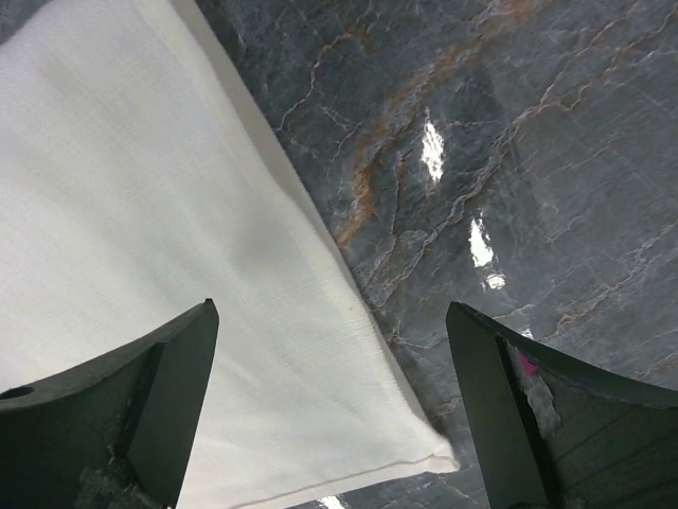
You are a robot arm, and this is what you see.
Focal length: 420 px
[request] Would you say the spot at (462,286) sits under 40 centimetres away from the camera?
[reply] yes
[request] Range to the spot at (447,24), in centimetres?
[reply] It's about 12.5 centimetres away.
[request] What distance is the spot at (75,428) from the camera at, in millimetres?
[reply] It's roughly 69 millimetres from the lens.
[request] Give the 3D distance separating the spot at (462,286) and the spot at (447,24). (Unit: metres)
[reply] Approximately 0.093 metres.
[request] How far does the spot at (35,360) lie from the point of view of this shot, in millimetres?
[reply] Approximately 201 millimetres.
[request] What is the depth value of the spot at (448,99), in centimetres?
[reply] Around 13.5 centimetres.
